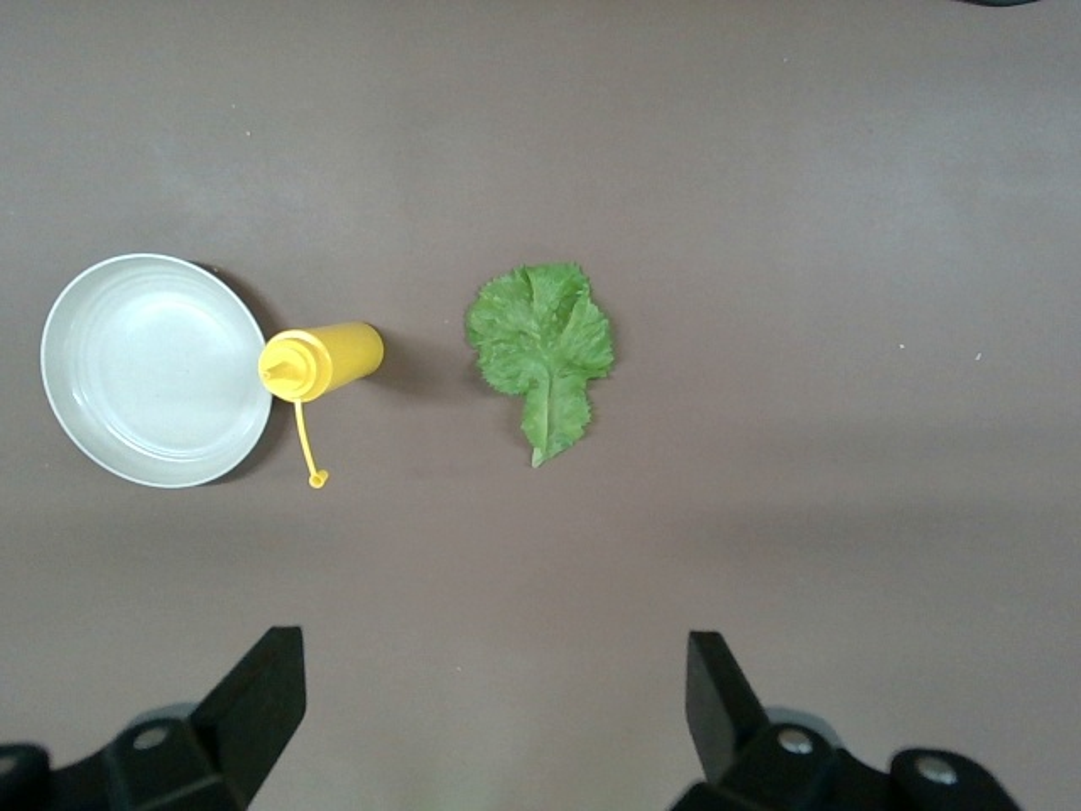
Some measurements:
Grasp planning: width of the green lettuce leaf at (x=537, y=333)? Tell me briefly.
About 4.2 in.
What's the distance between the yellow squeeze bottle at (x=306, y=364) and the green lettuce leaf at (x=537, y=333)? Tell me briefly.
Best guess: 7.6 in.
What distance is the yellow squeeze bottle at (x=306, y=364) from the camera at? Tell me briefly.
16.3 in or so.
